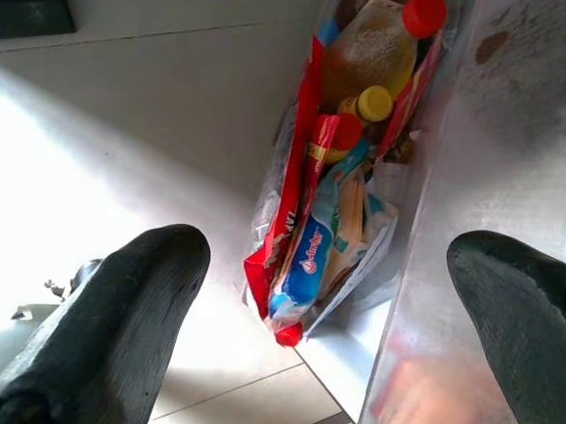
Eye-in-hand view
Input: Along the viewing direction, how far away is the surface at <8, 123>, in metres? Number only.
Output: 0.550
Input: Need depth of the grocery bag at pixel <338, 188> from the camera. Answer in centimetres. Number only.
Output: 36.1
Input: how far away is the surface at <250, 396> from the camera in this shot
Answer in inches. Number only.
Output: 27.2
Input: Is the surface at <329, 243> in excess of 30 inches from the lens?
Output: nope
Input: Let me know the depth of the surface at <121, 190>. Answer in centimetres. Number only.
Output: 59.8
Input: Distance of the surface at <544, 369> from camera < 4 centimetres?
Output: nope
